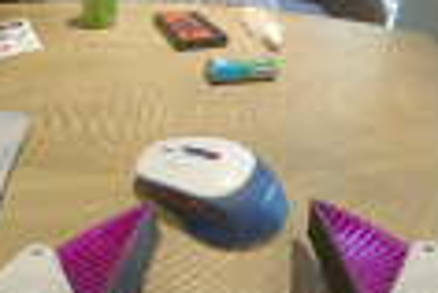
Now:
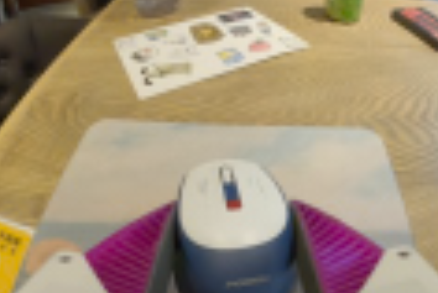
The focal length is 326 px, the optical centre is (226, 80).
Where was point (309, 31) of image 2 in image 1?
[55, 36]
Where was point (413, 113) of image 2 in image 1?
[85, 104]
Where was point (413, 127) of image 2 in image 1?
[73, 116]
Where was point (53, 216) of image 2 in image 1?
out of view
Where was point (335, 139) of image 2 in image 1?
out of view
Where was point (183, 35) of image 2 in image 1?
out of view
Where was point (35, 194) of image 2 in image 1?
out of view
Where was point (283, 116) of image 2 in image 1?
out of view
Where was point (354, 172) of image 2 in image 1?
out of view
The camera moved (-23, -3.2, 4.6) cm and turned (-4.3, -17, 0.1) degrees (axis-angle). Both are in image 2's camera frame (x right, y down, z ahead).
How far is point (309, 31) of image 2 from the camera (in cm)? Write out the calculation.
Match in image 1: (55, 36)
Lens distortion: too large to triangulate
Depth ≈ 43.2 cm
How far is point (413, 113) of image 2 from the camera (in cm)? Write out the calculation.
Match in image 1: (85, 104)
Lens distortion: too large to triangulate
Depth ≈ 28.2 cm
